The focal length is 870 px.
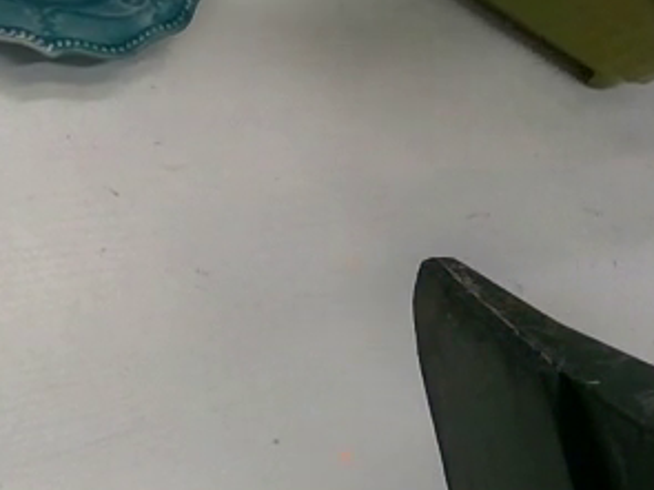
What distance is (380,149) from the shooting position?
0.512 m

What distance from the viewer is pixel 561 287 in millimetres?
573

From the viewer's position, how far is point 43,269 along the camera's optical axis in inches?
14.57

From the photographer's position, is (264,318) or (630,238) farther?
(630,238)

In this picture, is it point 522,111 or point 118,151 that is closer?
point 118,151

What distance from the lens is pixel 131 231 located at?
15.81 inches

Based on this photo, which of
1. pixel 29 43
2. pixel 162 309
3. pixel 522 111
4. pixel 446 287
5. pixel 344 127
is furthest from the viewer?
pixel 522 111

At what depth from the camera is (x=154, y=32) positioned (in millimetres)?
412

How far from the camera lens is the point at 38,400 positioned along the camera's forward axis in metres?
0.354

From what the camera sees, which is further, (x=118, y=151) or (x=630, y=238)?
(x=630, y=238)

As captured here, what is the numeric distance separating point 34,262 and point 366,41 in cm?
25.9

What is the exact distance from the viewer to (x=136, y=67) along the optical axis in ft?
1.399

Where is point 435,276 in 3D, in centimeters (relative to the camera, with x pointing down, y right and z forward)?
(0.5, 1.7, 14.2)

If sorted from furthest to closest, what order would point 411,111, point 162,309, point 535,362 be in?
1. point 411,111
2. point 162,309
3. point 535,362

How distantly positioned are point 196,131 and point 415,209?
14.5cm

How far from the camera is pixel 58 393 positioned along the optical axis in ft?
1.183

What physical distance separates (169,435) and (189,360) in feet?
0.117

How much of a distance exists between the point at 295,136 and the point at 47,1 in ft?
0.500

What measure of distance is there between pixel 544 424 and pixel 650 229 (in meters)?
0.588

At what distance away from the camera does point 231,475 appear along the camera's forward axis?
0.399m

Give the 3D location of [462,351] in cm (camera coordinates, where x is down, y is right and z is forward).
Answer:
(1.5, 1.9, 12.7)

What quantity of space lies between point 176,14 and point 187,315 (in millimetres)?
150

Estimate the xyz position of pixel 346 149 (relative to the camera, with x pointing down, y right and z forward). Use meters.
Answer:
(-0.054, 0.010, 0.498)
